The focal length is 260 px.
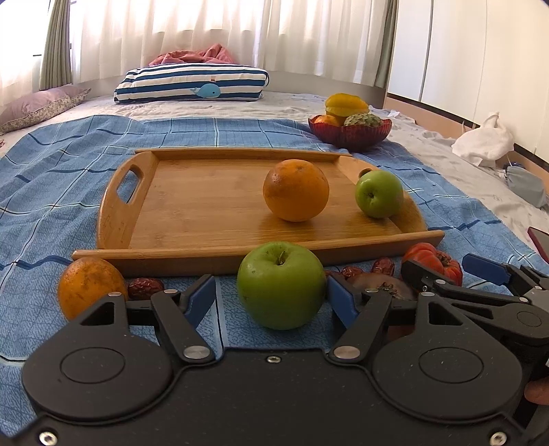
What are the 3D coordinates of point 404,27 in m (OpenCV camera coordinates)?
(0.855, -1.242, 1.170)

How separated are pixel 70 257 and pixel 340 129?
0.556 meters

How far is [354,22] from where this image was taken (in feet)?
4.499

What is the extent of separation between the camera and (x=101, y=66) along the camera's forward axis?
1.189 metres

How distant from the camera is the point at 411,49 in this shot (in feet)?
3.812

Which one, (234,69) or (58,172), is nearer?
(58,172)

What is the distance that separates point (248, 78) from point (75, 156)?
85.9cm

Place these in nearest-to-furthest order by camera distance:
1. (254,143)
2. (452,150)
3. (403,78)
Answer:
(254,143), (452,150), (403,78)

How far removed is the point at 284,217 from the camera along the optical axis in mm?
259

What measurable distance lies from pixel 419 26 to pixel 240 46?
1153 millimetres

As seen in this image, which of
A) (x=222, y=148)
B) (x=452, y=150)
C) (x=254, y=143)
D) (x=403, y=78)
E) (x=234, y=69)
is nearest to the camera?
(x=222, y=148)

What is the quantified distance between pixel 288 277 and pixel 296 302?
0.015 metres

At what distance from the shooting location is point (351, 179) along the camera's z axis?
0.397 m

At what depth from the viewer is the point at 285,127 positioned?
0.643 m

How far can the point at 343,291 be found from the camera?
11.2 cm

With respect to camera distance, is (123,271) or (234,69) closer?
(123,271)

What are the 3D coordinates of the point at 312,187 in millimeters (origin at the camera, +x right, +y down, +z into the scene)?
(37, -29, 247)

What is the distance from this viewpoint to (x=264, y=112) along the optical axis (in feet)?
2.844

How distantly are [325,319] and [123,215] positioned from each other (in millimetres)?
210

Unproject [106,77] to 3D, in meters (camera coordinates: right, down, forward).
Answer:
(-1.109, -0.921, 1.242)

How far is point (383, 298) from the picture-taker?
92 millimetres

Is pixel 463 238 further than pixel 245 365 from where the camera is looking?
Yes

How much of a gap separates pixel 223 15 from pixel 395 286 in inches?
70.64
